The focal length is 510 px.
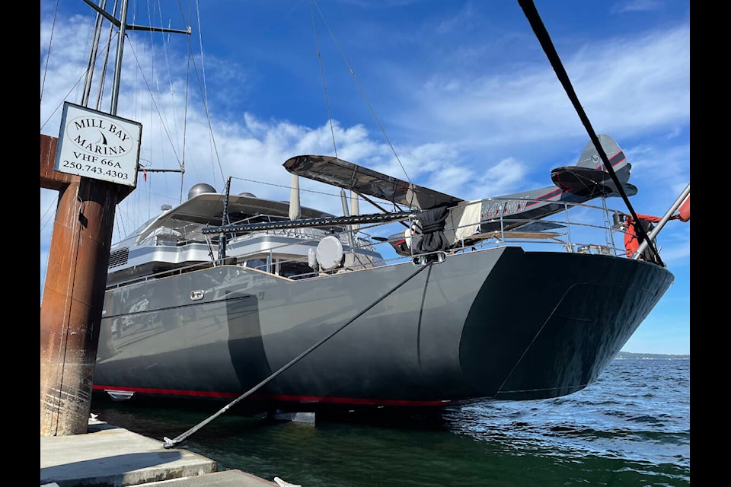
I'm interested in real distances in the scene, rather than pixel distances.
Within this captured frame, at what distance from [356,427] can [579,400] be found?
11011 millimetres

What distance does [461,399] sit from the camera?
826 cm

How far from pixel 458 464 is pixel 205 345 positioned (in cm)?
592

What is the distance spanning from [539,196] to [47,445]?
8.83 metres

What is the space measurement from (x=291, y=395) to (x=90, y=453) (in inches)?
195

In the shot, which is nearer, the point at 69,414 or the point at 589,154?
the point at 69,414

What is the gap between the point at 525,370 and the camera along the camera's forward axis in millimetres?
8023

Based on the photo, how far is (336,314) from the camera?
28.9 feet

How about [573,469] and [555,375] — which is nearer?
[573,469]

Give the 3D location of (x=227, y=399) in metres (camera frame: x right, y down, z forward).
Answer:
(-2.96, 3.34, 10.98)

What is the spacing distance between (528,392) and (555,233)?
8.40 ft

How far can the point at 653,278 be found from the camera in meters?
9.02

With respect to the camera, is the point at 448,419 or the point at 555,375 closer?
the point at 555,375

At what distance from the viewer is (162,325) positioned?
1148 centimetres

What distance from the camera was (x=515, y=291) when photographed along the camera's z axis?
7559 millimetres

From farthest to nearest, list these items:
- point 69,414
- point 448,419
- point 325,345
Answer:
point 448,419, point 325,345, point 69,414

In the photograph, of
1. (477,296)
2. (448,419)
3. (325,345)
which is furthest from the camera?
(448,419)

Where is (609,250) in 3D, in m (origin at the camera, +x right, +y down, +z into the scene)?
(3.94, 0.12, 8.27)

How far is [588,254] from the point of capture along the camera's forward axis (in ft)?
25.3

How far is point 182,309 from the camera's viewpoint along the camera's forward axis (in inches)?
436

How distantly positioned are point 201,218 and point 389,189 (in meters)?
7.35

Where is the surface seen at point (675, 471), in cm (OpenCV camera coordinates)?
(424, 312, 700)

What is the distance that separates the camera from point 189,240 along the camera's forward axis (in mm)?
14094
